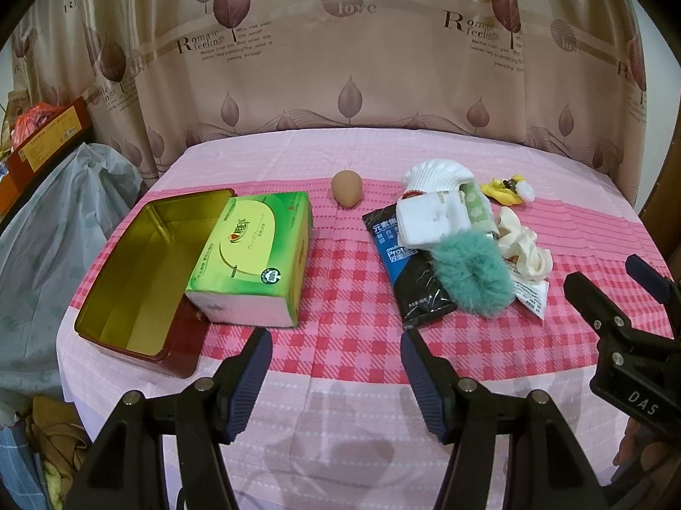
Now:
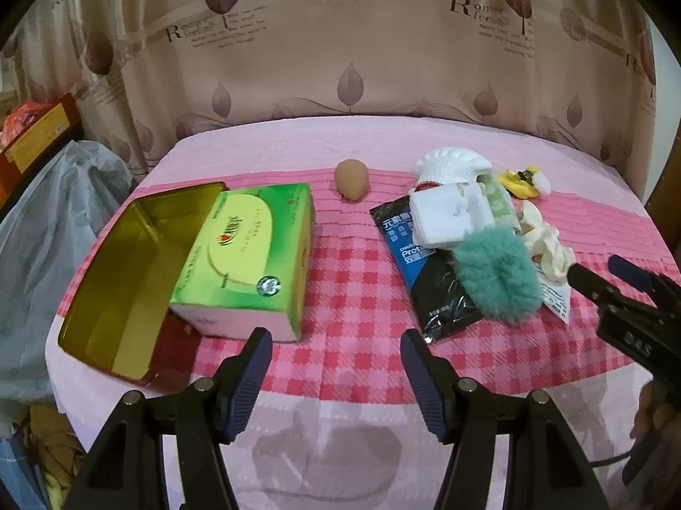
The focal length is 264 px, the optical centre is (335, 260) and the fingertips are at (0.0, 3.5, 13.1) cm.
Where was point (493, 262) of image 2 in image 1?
[466, 261]
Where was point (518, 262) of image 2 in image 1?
[489, 262]
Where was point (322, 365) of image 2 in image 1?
[314, 348]
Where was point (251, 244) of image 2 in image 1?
[257, 242]
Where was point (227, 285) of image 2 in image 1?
[236, 275]
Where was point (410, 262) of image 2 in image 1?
[394, 261]
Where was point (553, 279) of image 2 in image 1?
[528, 278]
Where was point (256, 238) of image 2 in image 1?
[261, 238]
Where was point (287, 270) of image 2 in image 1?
[286, 265]
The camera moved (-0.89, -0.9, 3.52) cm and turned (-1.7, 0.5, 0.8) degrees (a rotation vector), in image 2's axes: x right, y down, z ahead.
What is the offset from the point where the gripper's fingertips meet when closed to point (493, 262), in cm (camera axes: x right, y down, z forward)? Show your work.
Same point in image 1: (466, 261)
Lens distortion: too large to triangulate
Depth ≈ 18.0 cm
Right of the camera ≈ 12.4 cm
Down from the camera ≈ 0.2 cm
From the fingertips = (right, down, depth) - fingertips = (12.4, 0.2, 18.0) - (0.0, 3.5, 13.1) = (12.4, -3.3, 4.9) cm
If I closed now, would that point be between the fingertips? no
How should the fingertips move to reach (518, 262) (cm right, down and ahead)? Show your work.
Same point in image 1: (489, 262)
Lens distortion: too large to triangulate
Depth ≈ 17.3 cm
Right of the camera ≈ 14.6 cm
Down from the camera ≈ 0.2 cm
From the fingertips = (right, down, depth) - fingertips = (14.6, 0.2, 17.3) - (0.0, 3.5, 13.1) = (14.6, -3.3, 4.2) cm
If I closed now, would that point be between the fingertips? no
